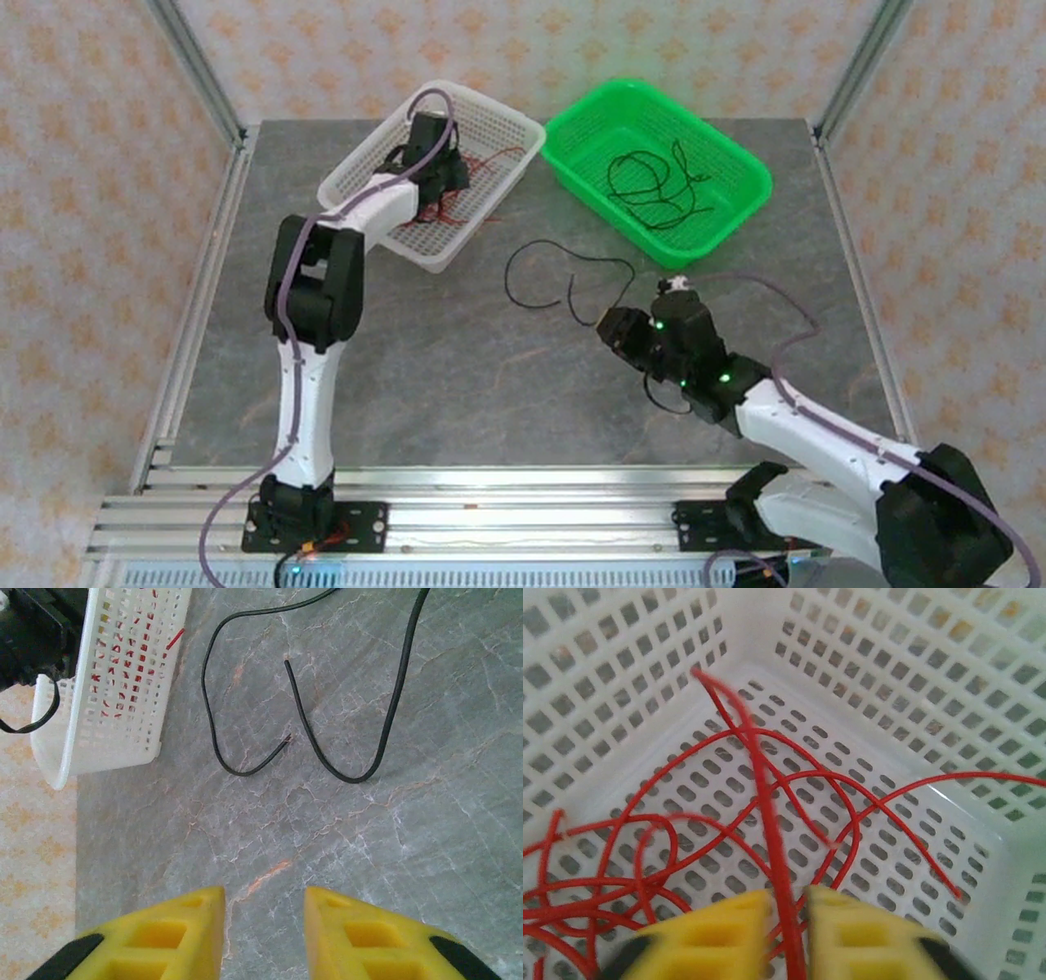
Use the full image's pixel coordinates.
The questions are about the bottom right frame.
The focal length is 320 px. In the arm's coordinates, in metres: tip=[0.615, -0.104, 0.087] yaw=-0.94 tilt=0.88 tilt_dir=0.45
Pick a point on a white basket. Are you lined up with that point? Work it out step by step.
White basket: at (891, 654)
Where the gripper would land, going straight down: (760, 910)
Offset right in the image: about 0.057 m
Offset up in the image: about 0.115 m
Image right, in the arm's axes = (cos(yaw), sin(yaw)) = (cos(-0.94), sin(-0.94)) = (0.590, -0.808)
Image up, in the arm's axes = (-sin(yaw), cos(yaw)) = (0.808, 0.590)
Move = offset right * image right + offset up * image up = 0.057 * (0.590, -0.808) + 0.115 * (0.808, 0.590) = (0.127, 0.022) m
New position = tip + move = (0.615, -0.104) + (0.127, 0.022) = (0.742, -0.082) m
Distance to move = sqrt(0.127^2 + 0.022^2) = 0.129 m
Lined up (within 0.02 m)? 0.129 >= 0.02, so no
